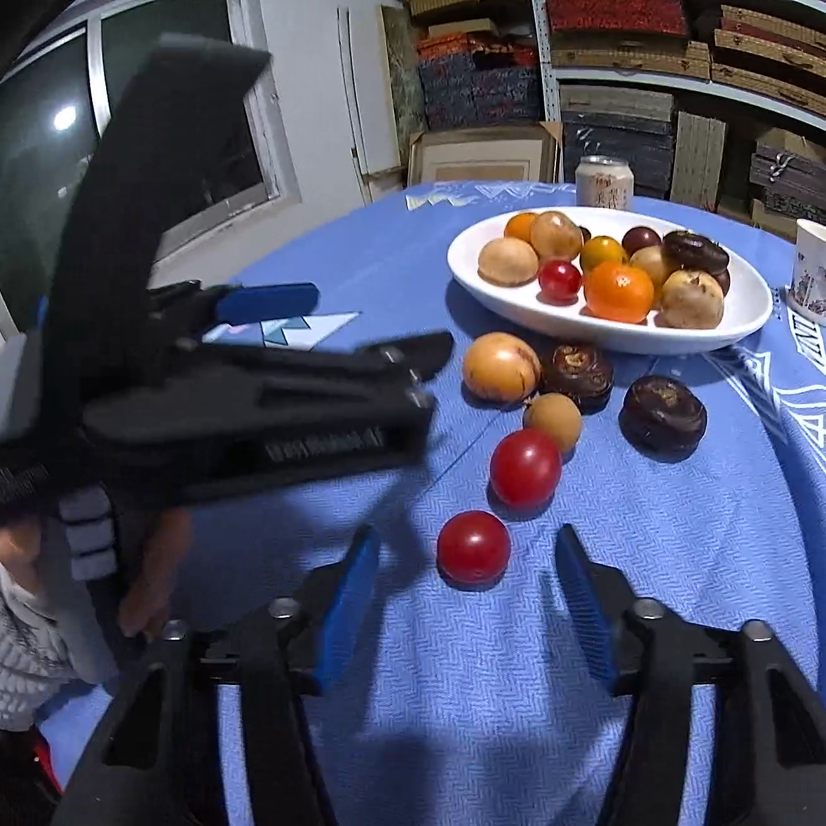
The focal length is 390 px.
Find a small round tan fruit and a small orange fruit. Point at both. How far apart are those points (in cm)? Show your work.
Small round tan fruit: pixel (552, 414), depth ≈ 16.8 cm
Small orange fruit: pixel (619, 293), depth ≈ 21.4 cm
Difference across the image ≈ 9.4 cm
Depth difference = 21.4 - 16.8 = 4.6 cm
Straight-line distance = √(difference across the image² + depth difference²) = √(9.4² + 4.6²) = 10.5 cm
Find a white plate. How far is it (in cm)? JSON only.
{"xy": [750, 299], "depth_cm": 22.9}
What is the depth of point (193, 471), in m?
0.066
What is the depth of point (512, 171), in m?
1.157
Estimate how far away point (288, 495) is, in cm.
18.2
